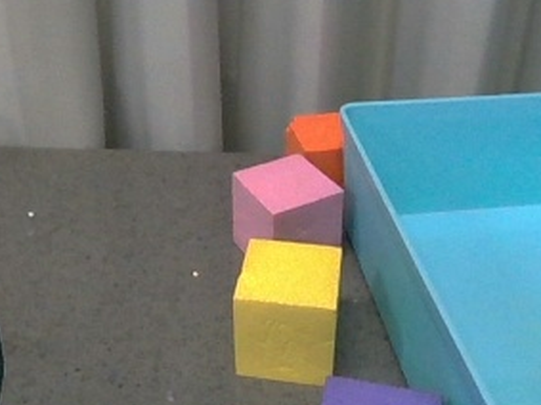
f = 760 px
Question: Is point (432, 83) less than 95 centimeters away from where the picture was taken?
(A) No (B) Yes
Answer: (B)

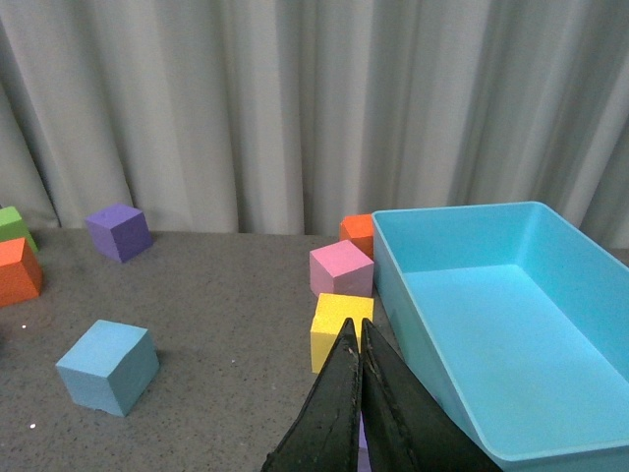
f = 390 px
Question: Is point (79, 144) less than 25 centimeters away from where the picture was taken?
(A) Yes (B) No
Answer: (B)

